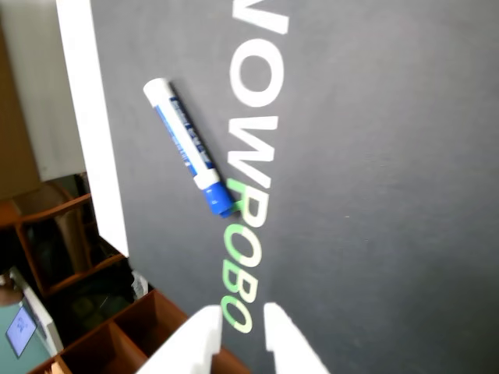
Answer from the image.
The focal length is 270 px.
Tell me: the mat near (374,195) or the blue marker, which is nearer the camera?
The mat
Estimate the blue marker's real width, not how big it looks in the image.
~20 mm
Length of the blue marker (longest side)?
~119 mm
